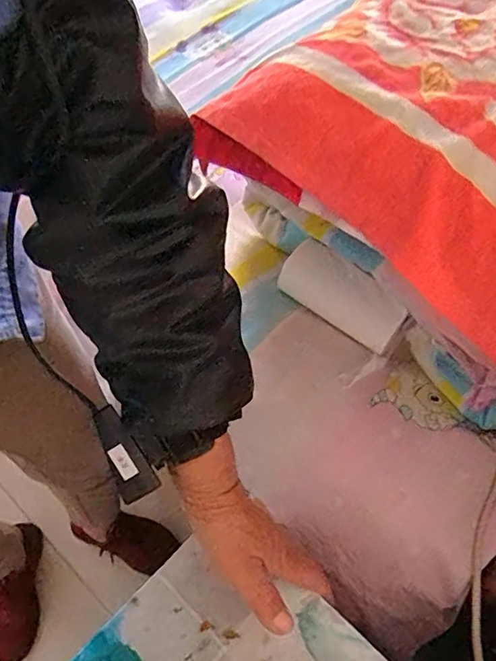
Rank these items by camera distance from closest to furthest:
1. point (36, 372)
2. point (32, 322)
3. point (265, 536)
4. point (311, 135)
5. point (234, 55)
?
point (265, 536), point (311, 135), point (32, 322), point (36, 372), point (234, 55)

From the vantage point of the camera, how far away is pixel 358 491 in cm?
55.7

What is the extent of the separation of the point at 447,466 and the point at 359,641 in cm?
21.9

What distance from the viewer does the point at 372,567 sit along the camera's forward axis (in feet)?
1.756

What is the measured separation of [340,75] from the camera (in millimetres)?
434

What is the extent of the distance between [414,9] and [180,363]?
1.354 ft

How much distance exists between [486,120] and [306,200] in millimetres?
145

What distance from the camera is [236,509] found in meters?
0.378

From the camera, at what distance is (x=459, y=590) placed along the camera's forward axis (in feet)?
1.708

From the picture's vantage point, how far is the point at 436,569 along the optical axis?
20.68 inches

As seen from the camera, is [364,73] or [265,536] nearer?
[265,536]

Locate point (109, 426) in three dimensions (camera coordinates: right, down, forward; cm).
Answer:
(-9.9, 6.9, 38.1)

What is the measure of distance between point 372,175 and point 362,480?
31.7 centimetres

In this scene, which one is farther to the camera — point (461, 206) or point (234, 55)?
point (234, 55)

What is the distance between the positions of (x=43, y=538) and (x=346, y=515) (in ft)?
2.598

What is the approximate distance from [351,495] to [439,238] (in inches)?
11.65

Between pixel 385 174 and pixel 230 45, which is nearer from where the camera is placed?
pixel 385 174

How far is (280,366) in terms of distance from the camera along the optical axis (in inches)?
24.67

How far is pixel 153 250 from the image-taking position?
1.038 feet

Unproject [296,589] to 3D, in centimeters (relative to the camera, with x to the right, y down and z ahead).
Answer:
(3.8, 20.2, 41.4)

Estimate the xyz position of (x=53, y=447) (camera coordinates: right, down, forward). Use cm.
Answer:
(-24.6, 14.9, 67.2)

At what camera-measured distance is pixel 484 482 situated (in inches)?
21.12

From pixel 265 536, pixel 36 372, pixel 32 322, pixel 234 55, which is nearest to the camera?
pixel 265 536
